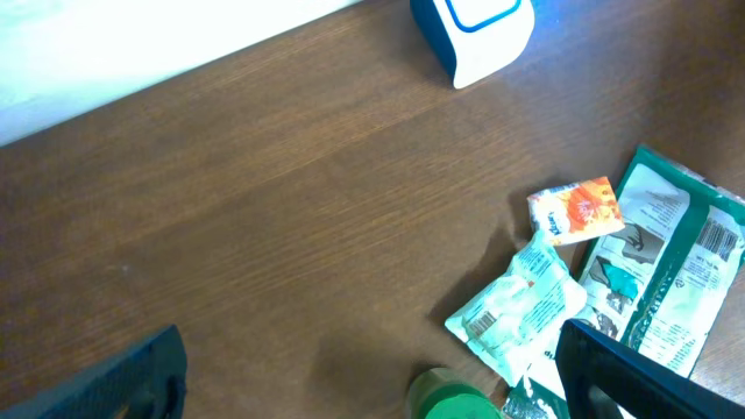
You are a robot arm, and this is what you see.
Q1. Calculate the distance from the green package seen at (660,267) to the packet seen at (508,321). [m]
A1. 0.166 m.

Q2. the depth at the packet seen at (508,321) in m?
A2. 0.340 m.

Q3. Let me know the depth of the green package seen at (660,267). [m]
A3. 0.364 m.

